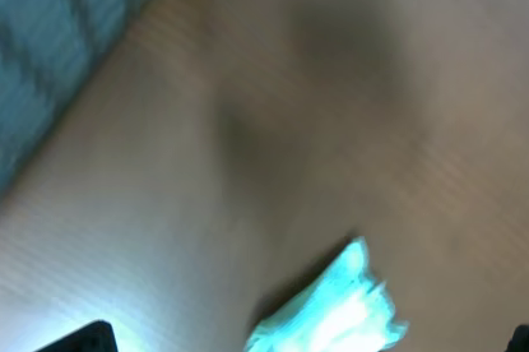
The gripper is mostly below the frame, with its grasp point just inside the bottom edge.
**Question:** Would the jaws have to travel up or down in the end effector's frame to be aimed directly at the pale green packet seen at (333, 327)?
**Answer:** It's down in the gripper's frame.

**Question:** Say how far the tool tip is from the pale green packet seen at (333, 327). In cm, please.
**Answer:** My estimate: 21.3 cm.

